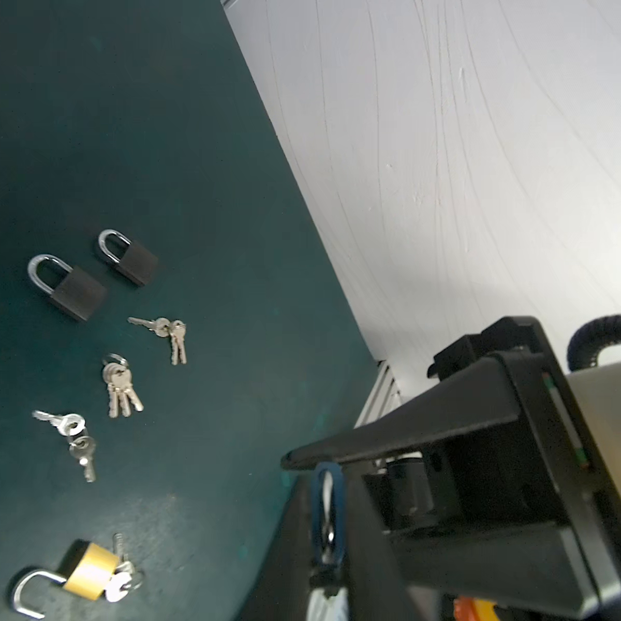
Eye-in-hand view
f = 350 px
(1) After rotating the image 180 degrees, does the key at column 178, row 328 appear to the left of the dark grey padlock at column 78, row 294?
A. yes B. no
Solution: A
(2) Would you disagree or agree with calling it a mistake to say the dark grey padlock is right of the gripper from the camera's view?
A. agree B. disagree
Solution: A
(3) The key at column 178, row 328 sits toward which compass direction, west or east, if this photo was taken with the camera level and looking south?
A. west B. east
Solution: B
